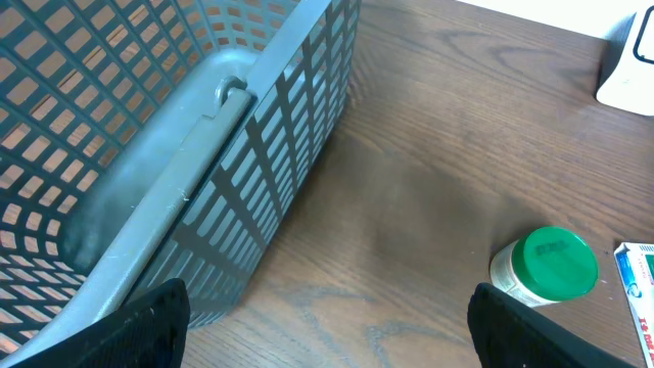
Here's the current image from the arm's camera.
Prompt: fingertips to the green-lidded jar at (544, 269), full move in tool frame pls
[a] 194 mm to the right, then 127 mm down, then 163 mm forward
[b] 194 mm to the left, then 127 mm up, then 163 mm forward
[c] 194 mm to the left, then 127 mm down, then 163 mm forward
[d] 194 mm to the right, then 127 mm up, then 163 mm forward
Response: a

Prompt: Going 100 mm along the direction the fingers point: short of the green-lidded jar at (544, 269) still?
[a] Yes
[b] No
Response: a

